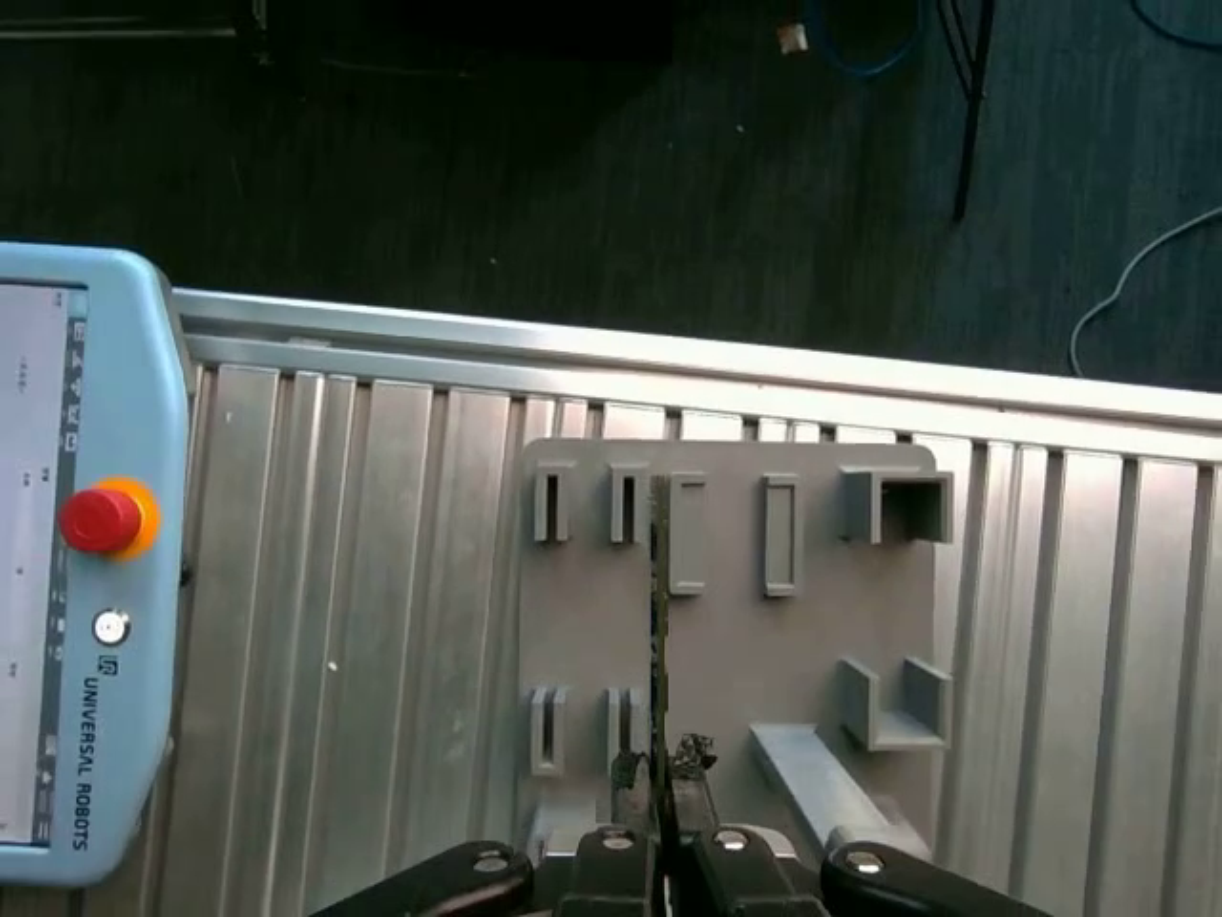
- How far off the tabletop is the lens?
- It's 38.3 centimetres up.
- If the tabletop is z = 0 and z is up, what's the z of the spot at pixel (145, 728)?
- It's 3.8 centimetres up.
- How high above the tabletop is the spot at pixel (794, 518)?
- Its height is 1.5 centimetres.
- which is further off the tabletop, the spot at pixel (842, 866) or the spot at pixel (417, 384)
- The spot at pixel (842, 866) is higher.
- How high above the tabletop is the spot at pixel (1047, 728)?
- It's 0.0 centimetres up.
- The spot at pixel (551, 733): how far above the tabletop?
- It's 2.0 centimetres up.
